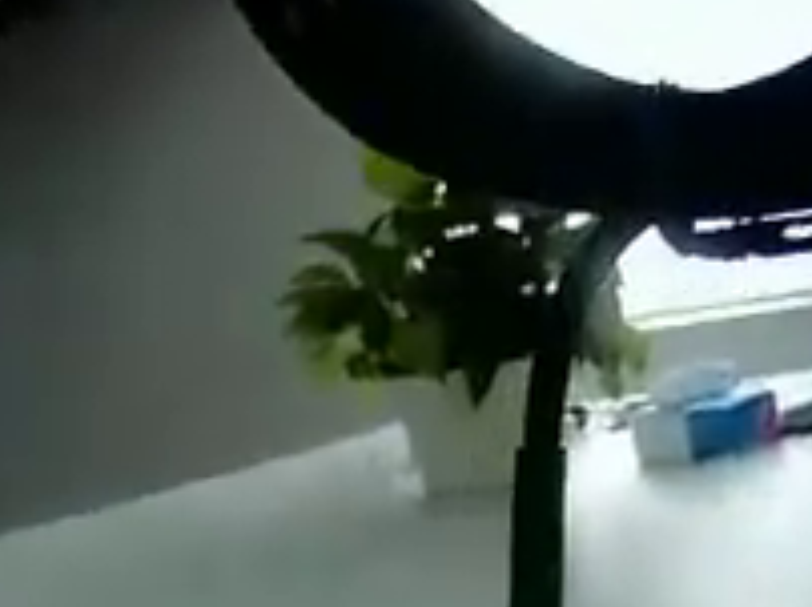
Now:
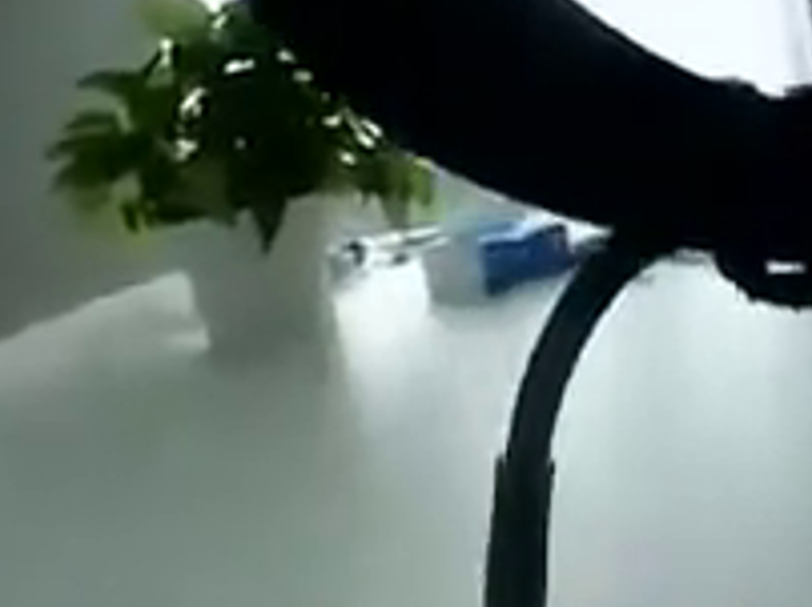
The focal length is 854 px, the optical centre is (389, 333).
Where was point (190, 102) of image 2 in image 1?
[415, 263]
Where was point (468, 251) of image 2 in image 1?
[675, 418]
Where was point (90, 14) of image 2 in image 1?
[321, 174]
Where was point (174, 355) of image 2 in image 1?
[385, 499]
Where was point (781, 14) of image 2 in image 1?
out of view
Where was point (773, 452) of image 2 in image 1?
out of view
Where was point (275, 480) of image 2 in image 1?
out of view
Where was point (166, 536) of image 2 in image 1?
out of view
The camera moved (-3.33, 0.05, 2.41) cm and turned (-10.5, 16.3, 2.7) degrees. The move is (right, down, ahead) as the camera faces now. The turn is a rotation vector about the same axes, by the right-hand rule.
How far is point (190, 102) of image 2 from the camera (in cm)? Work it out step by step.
Match in image 1: (415, 263)
Lens distortion: too large to triangulate
Depth by eye: about 75.3 cm
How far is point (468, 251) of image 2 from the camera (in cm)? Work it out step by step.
Match in image 1: (675, 418)
Lens distortion: too large to triangulate
Depth by eye: about 86.6 cm
